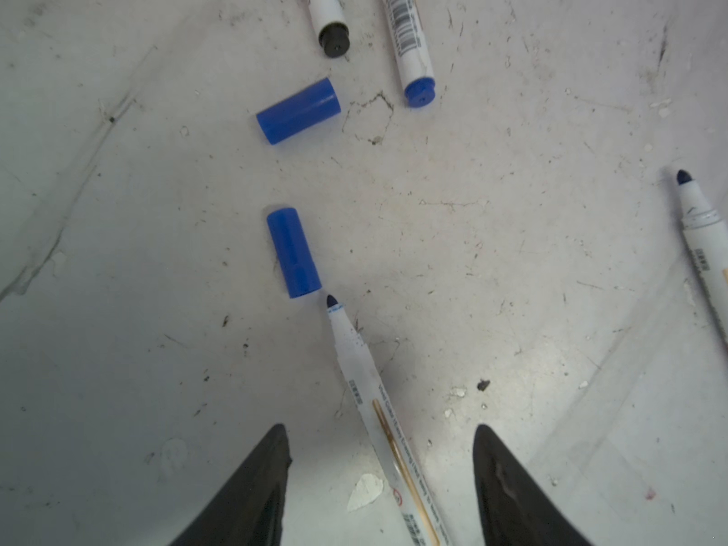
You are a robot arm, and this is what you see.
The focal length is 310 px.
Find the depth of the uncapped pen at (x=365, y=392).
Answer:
Its depth is about 124 mm.
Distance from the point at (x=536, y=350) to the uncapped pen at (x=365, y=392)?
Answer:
Around 79 mm.
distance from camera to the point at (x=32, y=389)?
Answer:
Roughly 142 mm from the viewpoint.
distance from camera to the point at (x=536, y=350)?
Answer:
Around 134 mm.
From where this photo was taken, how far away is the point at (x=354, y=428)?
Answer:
I'd estimate 137 mm.
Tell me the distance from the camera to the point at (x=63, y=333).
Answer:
Roughly 142 mm from the viewpoint.
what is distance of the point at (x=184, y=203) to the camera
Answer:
142 mm, roughly.
